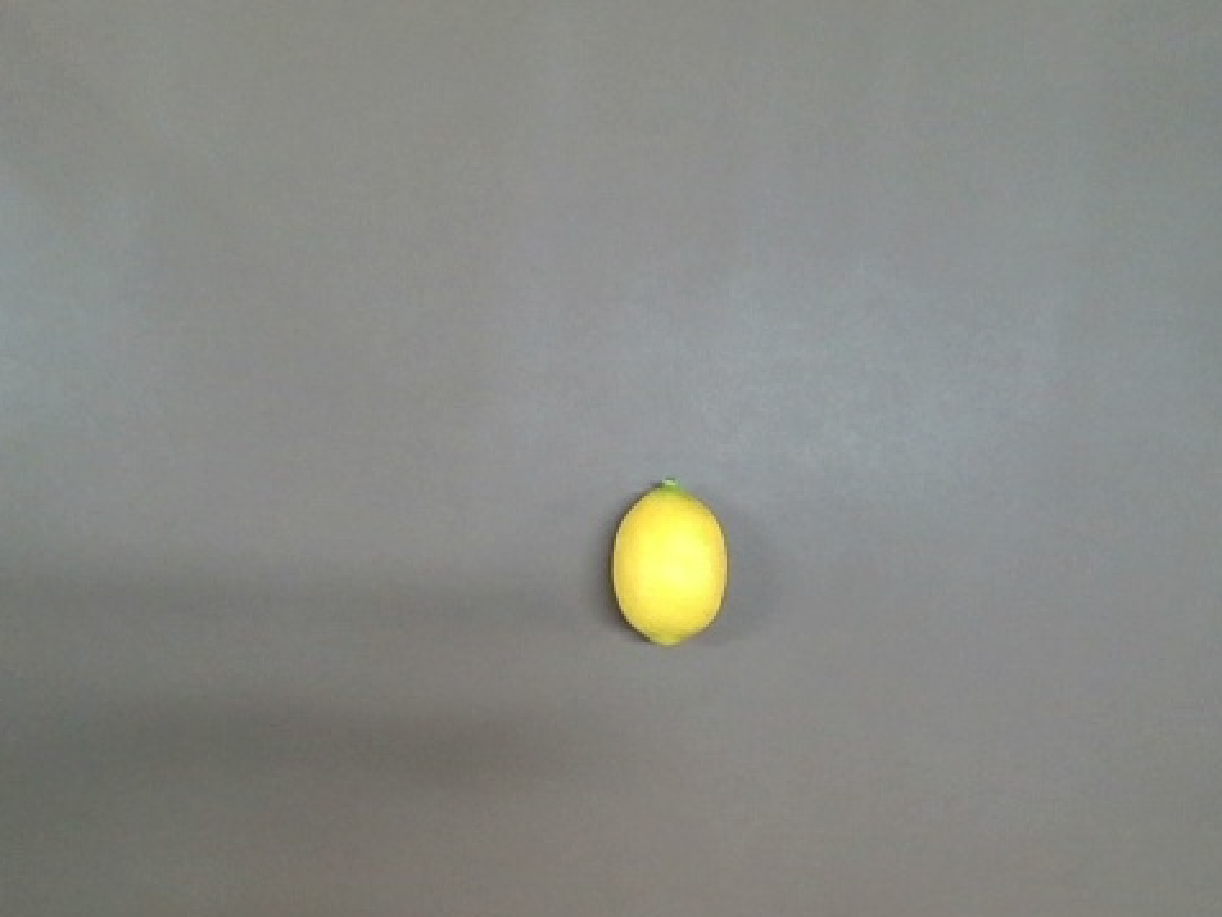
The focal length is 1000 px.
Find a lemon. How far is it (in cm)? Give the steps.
Location: (666, 545)
Edges: (668, 481), (668, 643)
Size in the image = 643 − 481 = 162 px
Real size ≈ 9.1 cm
Depth = focal length × real size / size in the image = 1000 × 9.1 / 162 = 56.2 cm
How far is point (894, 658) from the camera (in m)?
0.60
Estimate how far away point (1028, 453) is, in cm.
58.6
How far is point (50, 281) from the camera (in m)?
0.57
